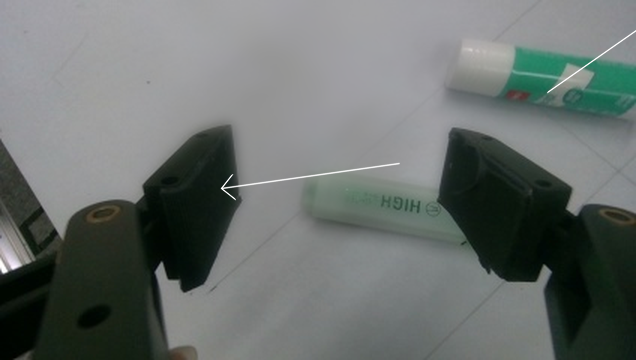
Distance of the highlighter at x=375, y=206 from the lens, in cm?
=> ~15.8 cm
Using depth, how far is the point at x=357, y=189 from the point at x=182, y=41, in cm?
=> ~15.0 cm
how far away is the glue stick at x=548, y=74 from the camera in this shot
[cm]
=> ~15.3 cm
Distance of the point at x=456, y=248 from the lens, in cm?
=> ~16.3 cm
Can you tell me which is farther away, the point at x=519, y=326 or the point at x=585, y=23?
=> the point at x=585, y=23
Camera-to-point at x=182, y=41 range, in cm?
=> ~20.8 cm
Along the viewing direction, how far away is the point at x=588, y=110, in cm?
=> ~15.9 cm
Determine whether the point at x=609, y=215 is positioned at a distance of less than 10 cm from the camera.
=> yep
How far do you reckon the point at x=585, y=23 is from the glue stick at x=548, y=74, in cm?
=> ~6.2 cm
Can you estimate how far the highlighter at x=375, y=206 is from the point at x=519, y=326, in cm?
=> ~8.7 cm
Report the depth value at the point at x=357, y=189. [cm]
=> ~16.0 cm
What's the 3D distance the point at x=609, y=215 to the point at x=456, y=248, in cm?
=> ~9.5 cm
